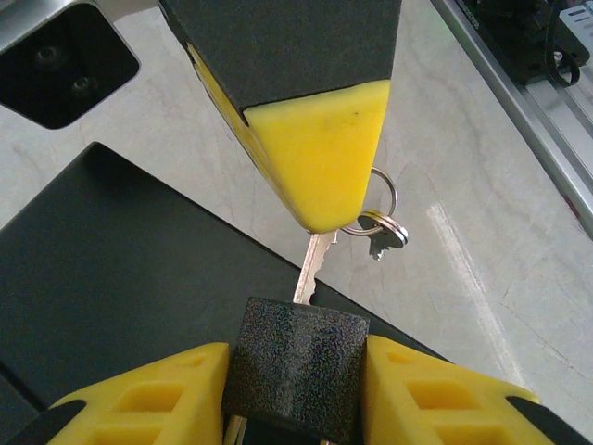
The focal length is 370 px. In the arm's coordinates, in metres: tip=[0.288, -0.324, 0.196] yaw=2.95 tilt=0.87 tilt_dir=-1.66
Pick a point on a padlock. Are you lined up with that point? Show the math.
Padlock: pixel (292, 356)
Where the gripper would land if lowered vertically: (294, 361)
Error right in the picture ≈ 0.001 m
Error up in the picture ≈ 0.000 m
Picture right, in the arm's axes = (cos(yaw), sin(yaw)) = (cos(2.95), sin(2.95)) = (-0.982, 0.190)
Picture up, in the arm's axes = (-sin(yaw), cos(yaw)) = (-0.190, -0.982)
Move = error right * picture right + error up * picture up = 0.001 * (-0.982, 0.190) + 0.000 * (-0.190, -0.982) = (-0.001, 0.000) m
Target = tip + move = (0.288, -0.324) + (-0.001, 0.000) = (0.287, -0.324) m
Distance to move = sqrt((-0.001)^2 + 0.000^2) = 0.001 m
Lined up (within 0.02 m)? 0.001 < 0.02, so yes
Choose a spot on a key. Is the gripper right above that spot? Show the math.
Key: pixel (315, 267)
Where the gripper would land if lowered vertically: (294, 361)
Error right in the picture ≈ 0.007 m
Error up in the picture ≈ 0.024 m
Picture right, in the arm's axes = (cos(yaw), sin(yaw)) = (cos(2.95), sin(2.95)) = (-0.982, 0.190)
Picture up, in the arm's axes = (-sin(yaw), cos(yaw)) = (-0.190, -0.982)
Move = error right * picture right + error up * picture up = 0.007 * (-0.982, 0.190) + 0.024 * (-0.190, -0.982) = (-0.011, -0.022) m
Target = tip + move = (0.288, -0.324) + (-0.011, -0.022) = (0.277, -0.346) m
Distance to move = sqrt((-0.011)^2 + (-0.022)^2) = 0.025 m
Lined up (within 0.02 m)? 0.025 >= 0.02, so no
